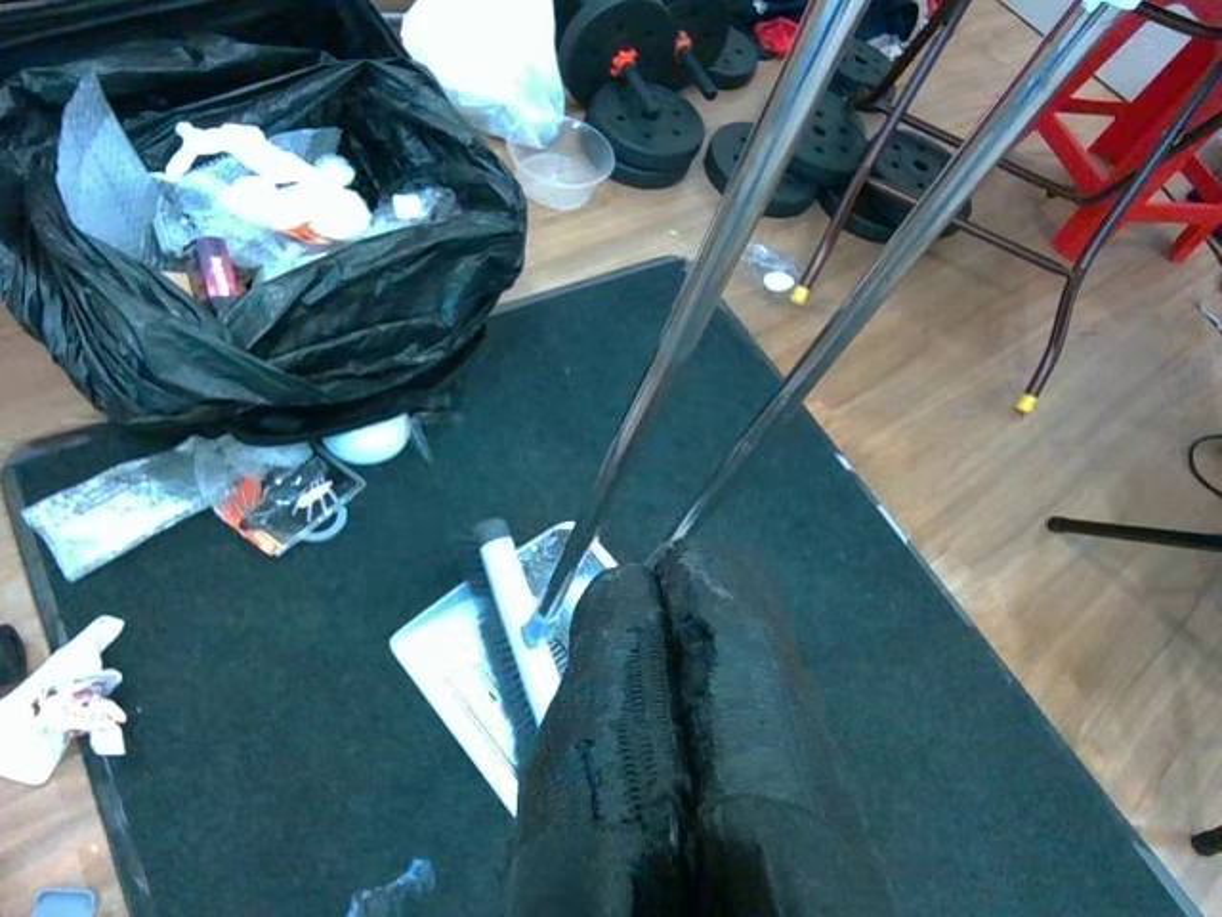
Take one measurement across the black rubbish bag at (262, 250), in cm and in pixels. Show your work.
True size ≈ 41.4 cm
Opposite edges: (262, 46), (262, 436)
Apparent size = 436 − 46 = 390 px
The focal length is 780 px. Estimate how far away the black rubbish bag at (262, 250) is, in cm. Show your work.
Distance from the camera = focal length × true size ÷ apparent size = 780 × 41.4 ÷ 390 = 82.8 cm
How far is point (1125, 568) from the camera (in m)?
1.101
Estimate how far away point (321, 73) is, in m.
0.833
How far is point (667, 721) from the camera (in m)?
0.068
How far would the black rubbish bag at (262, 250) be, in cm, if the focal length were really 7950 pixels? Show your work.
Distance from the camera = focal length × true size ÷ apparent size = 7950 × 41.4 ÷ 390 = 843.9 cm
